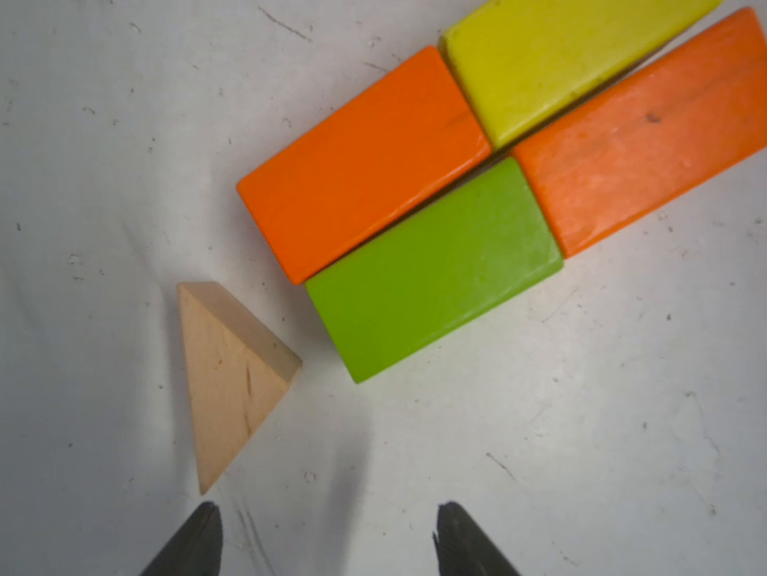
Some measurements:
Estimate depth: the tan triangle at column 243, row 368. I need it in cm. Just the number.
9.9
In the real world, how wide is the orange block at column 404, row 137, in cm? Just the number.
2.9
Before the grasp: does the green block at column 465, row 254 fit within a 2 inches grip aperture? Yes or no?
Yes
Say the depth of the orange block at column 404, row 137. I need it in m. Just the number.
0.090
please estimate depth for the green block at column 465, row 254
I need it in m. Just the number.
0.092
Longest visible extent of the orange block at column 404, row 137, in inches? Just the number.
2.3
